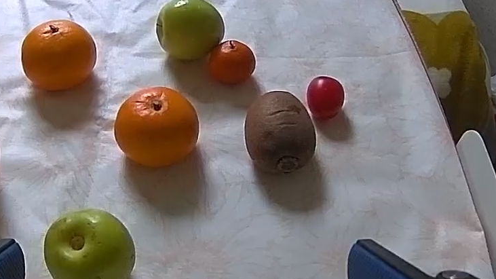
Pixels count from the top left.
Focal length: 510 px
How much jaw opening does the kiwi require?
0.048 m

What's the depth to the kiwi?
0.335 m

